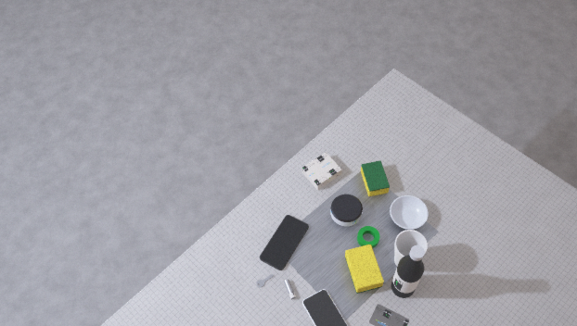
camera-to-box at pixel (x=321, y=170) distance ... 1.50 m.
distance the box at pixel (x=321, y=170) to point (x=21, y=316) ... 1.38 m.
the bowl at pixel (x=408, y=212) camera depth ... 1.44 m.
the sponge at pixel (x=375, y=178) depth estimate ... 1.47 m.
